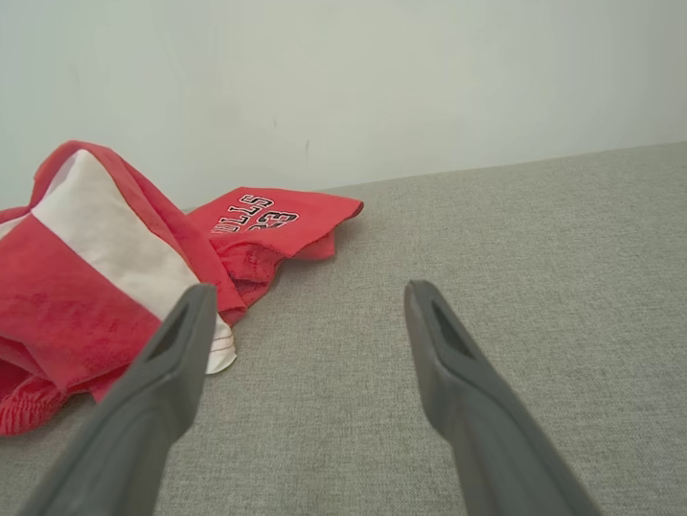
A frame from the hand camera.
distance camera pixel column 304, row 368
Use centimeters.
23.6 cm
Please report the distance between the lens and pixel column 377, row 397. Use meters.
0.214 m
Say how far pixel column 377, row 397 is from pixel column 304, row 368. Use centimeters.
4.2 cm
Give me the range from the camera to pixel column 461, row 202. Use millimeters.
370 mm
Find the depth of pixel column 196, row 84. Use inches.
23.1 in
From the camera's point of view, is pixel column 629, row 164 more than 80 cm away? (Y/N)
N
